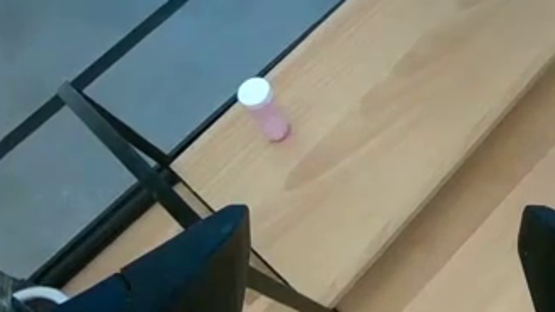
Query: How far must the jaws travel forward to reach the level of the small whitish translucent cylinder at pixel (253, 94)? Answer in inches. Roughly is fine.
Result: 13
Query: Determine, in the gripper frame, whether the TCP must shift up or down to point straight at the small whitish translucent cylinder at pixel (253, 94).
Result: down
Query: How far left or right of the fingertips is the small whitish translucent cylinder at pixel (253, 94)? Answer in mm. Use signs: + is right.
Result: -74
